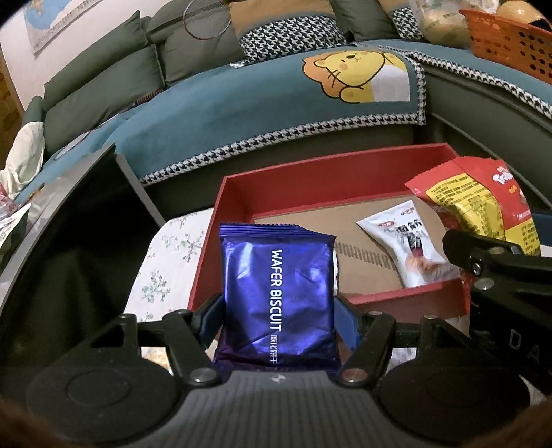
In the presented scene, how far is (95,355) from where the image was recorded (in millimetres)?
57

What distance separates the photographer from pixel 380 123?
0.479 meters

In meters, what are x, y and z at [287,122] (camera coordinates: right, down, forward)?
(0.018, -0.231, 0.473)

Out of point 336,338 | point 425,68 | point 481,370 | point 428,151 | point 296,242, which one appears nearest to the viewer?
point 481,370

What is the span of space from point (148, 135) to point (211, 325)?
1.621 ft

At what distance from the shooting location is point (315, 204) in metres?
0.323

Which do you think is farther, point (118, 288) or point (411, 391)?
point (118, 288)

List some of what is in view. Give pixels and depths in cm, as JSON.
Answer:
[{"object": "wafer biscuit packet", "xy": [276, 300], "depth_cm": 14.3}]

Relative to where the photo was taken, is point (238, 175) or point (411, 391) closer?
point (411, 391)

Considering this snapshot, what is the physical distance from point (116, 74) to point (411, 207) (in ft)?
4.195

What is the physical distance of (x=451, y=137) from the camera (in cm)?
46.9

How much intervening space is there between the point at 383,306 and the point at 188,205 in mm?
532

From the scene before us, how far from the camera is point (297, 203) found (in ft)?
1.062

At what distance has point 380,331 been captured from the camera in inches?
3.26

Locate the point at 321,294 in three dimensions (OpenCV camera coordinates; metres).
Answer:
(0.024, 0.031, 0.144)

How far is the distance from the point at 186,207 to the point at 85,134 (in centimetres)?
78.5

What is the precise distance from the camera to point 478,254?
8.3cm

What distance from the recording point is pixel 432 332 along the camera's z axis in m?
0.075
